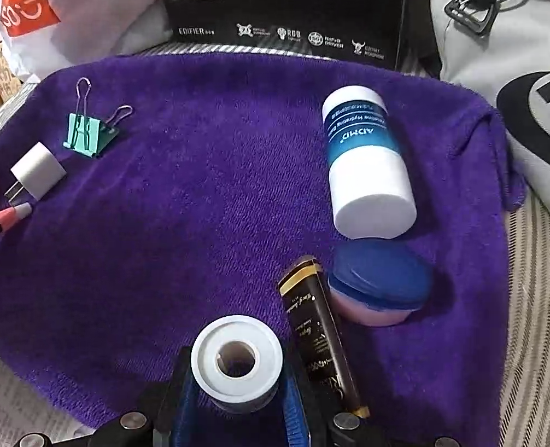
[INFO] the blue-lidded pink jar seen at (377, 290) or the white-and-blue bottle seen at (367, 168) farther away: the white-and-blue bottle
[INFO] nearest pick (the spot at (49, 88), the white tape roll seen at (235, 361)): the white tape roll seen at (235, 361)
[INFO] the spot at (490, 373) depth value: 8.6 centimeters
[INFO] camera range to the dark tube seen at (317, 337): 11.2 centimeters
[INFO] the white tape roll seen at (235, 361) / the dark tube seen at (317, 337) distance: 3.0 centimeters
[INFO] depth at the spot at (135, 433): 6.4 centimeters
[INFO] the spot at (376, 142) compared to the spot at (129, 16), nearer: the spot at (376, 142)
